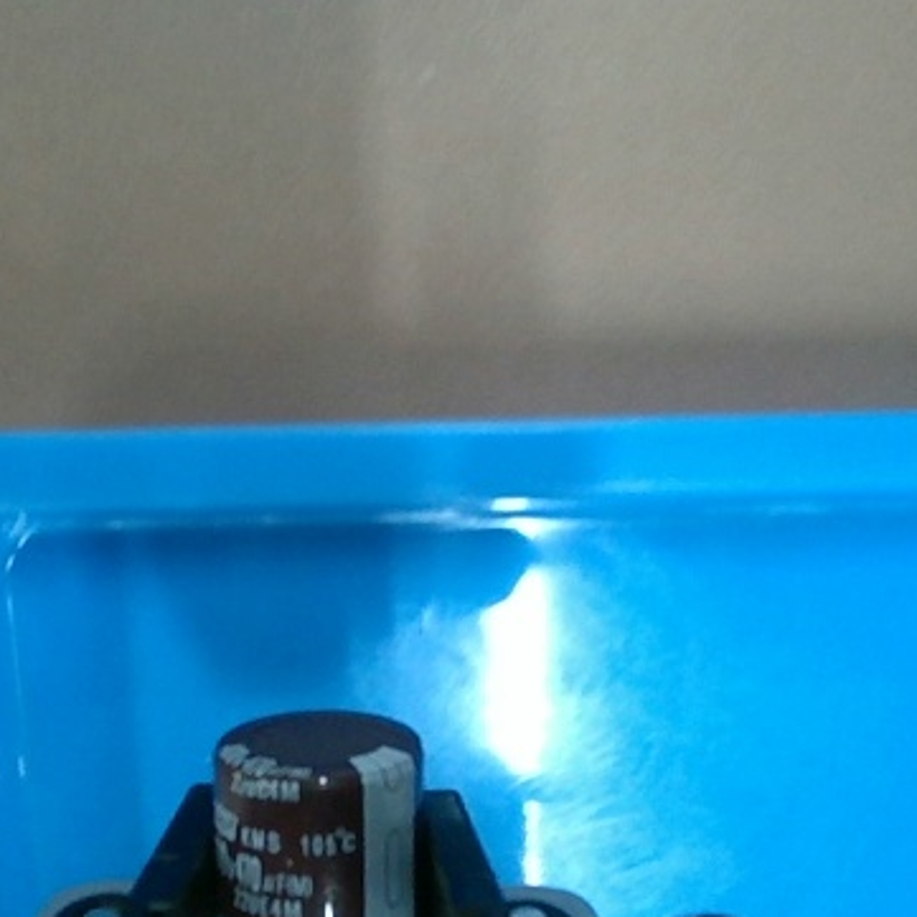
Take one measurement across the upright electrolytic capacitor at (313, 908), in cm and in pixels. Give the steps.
Actual size ≈ 2.7 cm
Opposite edges: (219, 908), (415, 908)
Size in pixels = 415 − 219 = 196 px
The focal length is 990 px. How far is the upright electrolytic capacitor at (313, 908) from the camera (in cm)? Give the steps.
Distance = focal length × actual size ÷ size in pixels = 990 × 2.7 ÷ 196 = 13.6 cm
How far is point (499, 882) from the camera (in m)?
0.131
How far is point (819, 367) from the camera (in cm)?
19.6
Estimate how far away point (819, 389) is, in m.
0.197
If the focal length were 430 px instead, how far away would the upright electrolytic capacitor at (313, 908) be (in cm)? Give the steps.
Distance = focal length × actual size ÷ size in pixels = 430 × 2.7 ÷ 196 = 5.9 cm
